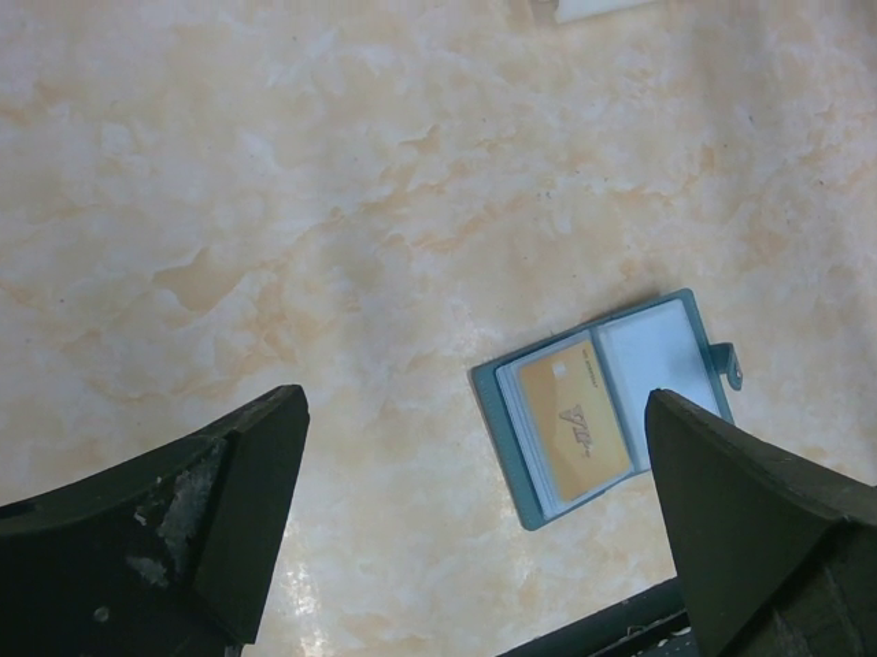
Q1. How long is the gold credit card, as best you can tell?
(1) 6.0 cm
(2) 8.6 cm
A1. (2)

Q2. Not the pixel distance, the real one: how far is the card holder at <644, 348> from the gold credit card at <580, 437>?
(1) 7.0 cm
(2) 1.7 cm
(3) 3.5 cm
(4) 14.3 cm
A2. (1)

Q3. If I'm looking through this camera, how far away is the gold credit card?
(1) 12.1 cm
(2) 25.0 cm
(3) 17.4 cm
(4) 36.0 cm
A3. (4)

